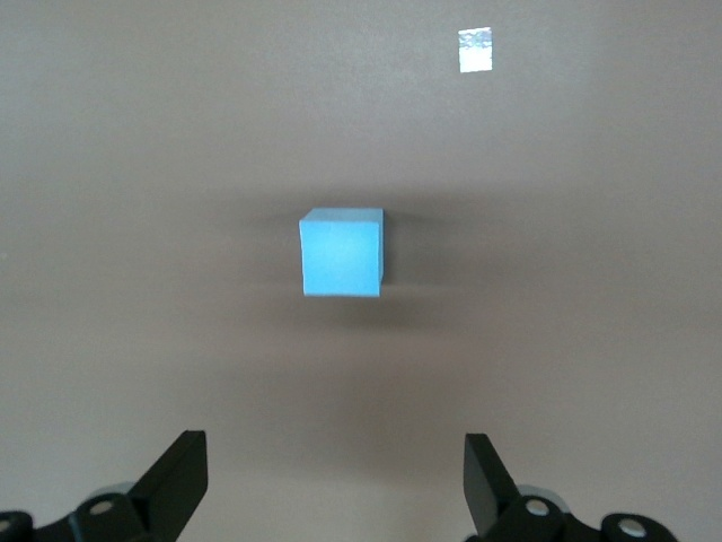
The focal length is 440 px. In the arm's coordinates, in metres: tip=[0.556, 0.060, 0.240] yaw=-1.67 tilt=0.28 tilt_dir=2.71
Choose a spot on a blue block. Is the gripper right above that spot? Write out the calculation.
Blue block: pixel (341, 251)
Where the gripper would land: (374, 267)
Gap right in the image ≈ -0.025 m
Gap up in the image ≈ 0.013 m
Image right, in the arm's axes = (cos(yaw), sin(yaw)) = (cos(-1.67), sin(-1.67)) = (-0.099, -0.995)
Image up, in the arm's axes = (-sin(yaw), cos(yaw)) = (0.995, -0.099)
Move = gap right · image right + gap up · image up = -0.025 · (-0.099, -0.995) + 0.013 · (0.995, -0.099) = (0.015, 0.024) m
New position = tip + move = (0.556, 0.060) + (0.015, 0.024) = (0.571, 0.084) m
Distance to move = √(0.015² + 0.024²) = 0.028 m
Lined up (within 0.02 m)? 0.028 ≥ 0.02, so no
